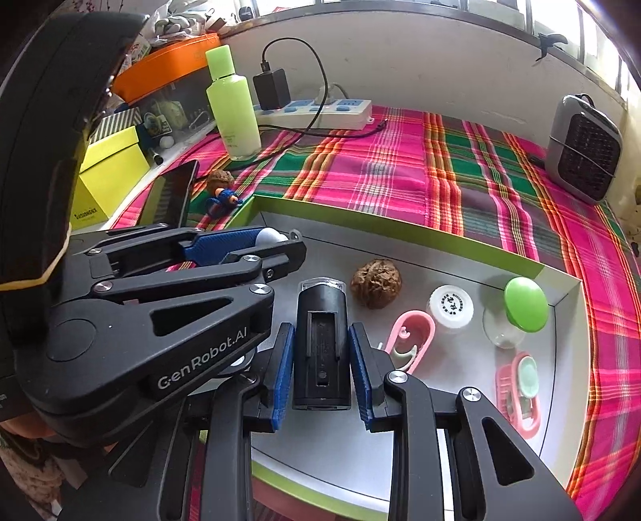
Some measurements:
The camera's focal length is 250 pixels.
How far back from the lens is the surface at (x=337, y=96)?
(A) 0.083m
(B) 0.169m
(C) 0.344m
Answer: (C) 0.344m
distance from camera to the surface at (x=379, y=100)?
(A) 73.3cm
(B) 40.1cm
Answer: (B) 40.1cm
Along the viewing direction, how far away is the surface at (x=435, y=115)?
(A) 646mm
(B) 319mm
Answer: (B) 319mm
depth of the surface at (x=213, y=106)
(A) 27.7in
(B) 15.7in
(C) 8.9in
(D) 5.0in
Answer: (C) 8.9in
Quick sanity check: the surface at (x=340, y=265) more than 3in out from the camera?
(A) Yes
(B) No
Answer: (A) Yes
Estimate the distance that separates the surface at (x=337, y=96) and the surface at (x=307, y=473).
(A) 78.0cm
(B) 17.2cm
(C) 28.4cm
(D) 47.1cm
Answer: (D) 47.1cm
